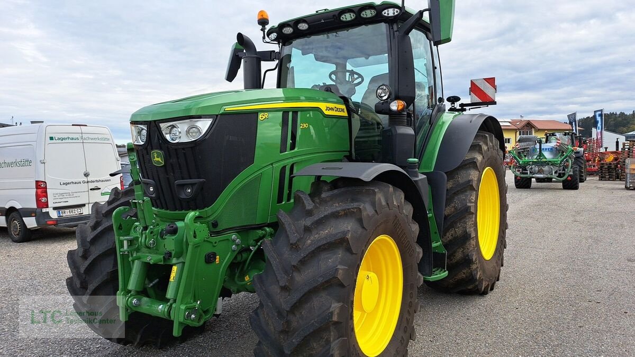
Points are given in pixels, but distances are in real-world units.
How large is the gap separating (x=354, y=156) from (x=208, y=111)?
1.30m

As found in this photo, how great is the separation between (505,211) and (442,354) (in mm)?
2222

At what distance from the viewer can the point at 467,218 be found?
3.79m

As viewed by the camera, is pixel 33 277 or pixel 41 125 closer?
pixel 33 277

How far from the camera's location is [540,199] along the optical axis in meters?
12.6

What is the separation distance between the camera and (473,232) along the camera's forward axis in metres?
3.82

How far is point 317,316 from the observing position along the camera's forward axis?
2146mm

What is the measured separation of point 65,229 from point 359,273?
925cm

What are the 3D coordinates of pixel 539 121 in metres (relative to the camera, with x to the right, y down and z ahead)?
(35.20, -9.06, 69.38)

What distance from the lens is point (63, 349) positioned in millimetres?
3322

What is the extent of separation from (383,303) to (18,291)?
4.38 m

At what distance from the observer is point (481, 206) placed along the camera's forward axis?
4.58 meters

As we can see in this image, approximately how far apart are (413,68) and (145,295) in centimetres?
246

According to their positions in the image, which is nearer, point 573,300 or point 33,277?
point 573,300

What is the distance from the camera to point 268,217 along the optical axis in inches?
110

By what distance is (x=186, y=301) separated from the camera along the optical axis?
2.43 metres

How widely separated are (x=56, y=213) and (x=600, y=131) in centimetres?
3087

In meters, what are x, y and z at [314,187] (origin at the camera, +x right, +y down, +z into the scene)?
(-0.02, 0.05, 2.64)

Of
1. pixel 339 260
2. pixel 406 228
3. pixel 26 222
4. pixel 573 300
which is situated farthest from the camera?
pixel 26 222

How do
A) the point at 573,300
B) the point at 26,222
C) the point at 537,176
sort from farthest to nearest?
the point at 537,176, the point at 26,222, the point at 573,300

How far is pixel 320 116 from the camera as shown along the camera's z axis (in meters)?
3.02

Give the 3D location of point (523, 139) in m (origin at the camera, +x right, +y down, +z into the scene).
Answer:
(7.53, -1.43, 16.03)

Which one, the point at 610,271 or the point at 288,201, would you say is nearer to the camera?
the point at 288,201
